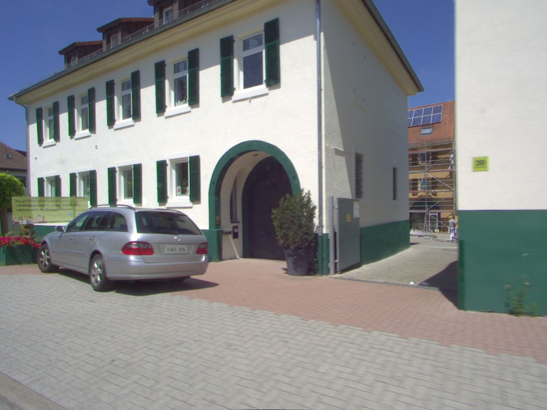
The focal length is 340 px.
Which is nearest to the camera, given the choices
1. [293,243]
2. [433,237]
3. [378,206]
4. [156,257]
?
[156,257]

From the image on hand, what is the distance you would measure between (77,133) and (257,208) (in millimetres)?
10141

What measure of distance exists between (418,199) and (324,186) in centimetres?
3042

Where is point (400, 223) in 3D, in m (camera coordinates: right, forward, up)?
(6.18, 16.45, -0.88)

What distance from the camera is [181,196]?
495 inches

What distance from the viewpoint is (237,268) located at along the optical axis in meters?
10.0

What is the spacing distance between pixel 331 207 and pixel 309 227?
0.99 meters

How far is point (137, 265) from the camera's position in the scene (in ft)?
17.3

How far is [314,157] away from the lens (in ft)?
31.0

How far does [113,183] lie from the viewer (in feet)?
47.5

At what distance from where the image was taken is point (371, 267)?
11554 millimetres

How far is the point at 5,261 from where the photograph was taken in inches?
337

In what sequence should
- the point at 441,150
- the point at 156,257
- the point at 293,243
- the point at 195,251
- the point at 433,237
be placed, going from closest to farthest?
the point at 156,257, the point at 195,251, the point at 293,243, the point at 433,237, the point at 441,150

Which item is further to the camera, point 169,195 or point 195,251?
point 169,195

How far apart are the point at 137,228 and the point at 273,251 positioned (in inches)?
287

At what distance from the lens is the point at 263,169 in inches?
484

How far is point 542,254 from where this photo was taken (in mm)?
4542

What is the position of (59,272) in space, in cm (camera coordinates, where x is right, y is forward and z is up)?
(-492, 765, -151)

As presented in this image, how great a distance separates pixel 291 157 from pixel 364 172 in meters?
3.61

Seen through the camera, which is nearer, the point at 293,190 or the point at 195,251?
the point at 195,251

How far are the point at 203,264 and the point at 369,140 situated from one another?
8695 mm

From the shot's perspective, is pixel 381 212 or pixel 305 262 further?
pixel 381 212

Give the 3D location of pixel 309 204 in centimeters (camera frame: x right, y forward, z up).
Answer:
(96, 892, 2)
